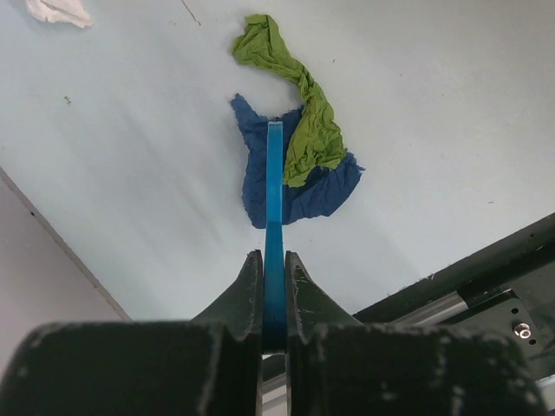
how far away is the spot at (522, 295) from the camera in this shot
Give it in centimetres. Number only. 32.0
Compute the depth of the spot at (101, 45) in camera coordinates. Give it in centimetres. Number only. 29.0
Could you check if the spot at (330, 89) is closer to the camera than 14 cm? no
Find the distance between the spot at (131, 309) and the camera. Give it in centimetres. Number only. 37.1
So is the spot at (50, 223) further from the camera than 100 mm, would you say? yes
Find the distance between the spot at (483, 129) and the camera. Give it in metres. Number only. 0.282
